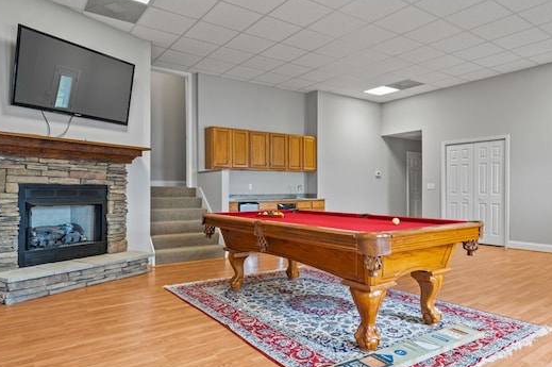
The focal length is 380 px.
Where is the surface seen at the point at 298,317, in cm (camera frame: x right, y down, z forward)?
(18, 107, 301)

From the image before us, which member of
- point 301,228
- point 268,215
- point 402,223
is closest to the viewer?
point 301,228

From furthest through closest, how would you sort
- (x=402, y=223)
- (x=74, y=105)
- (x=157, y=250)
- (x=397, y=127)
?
(x=397, y=127) → (x=157, y=250) → (x=74, y=105) → (x=402, y=223)

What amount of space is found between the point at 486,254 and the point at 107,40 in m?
6.28

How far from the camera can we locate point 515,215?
644 cm

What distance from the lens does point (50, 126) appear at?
14.2 ft

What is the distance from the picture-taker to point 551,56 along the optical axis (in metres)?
5.72

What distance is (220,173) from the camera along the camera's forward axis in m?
6.06

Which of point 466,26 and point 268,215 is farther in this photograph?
point 466,26

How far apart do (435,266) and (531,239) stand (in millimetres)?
4735

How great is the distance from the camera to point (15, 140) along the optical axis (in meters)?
3.78

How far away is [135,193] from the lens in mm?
5210

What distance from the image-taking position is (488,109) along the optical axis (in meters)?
6.85

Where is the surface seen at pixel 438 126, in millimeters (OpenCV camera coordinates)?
(3410, -1202, 7770)

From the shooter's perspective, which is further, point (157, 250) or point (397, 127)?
point (397, 127)

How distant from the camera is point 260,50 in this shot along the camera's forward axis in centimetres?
569

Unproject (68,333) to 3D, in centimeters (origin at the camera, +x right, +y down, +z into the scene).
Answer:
(-150, 109, 281)

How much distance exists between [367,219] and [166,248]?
130 inches

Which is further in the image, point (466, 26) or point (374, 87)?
point (374, 87)

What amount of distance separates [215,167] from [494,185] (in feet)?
16.7

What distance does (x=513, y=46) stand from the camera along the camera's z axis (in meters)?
5.33

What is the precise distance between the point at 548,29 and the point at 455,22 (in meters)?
1.30

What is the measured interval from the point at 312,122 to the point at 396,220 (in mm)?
5359
